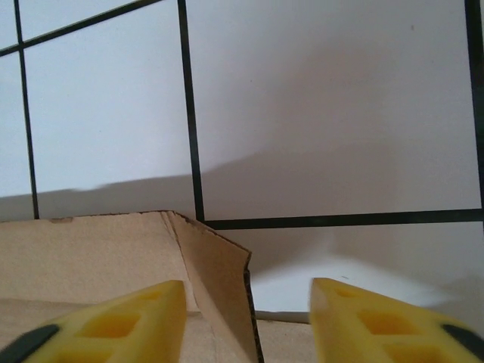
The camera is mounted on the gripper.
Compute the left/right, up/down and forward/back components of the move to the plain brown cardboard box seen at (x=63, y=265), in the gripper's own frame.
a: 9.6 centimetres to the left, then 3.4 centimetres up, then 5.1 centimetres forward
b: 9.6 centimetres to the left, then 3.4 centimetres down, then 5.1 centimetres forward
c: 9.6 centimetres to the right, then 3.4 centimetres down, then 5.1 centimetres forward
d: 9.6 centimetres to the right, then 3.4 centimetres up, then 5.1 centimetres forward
b
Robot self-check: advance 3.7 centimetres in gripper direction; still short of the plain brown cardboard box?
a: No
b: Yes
b
